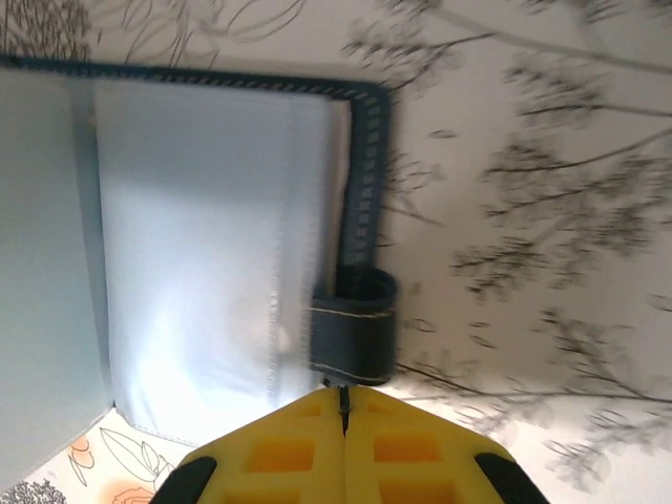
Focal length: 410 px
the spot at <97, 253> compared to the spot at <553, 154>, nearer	The spot at <553, 154>.
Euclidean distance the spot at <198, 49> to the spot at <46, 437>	103 millimetres.
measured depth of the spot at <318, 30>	89 millimetres.
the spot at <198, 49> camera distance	98 millimetres.
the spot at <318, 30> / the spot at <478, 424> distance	101 millimetres.
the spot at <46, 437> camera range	102 millimetres.
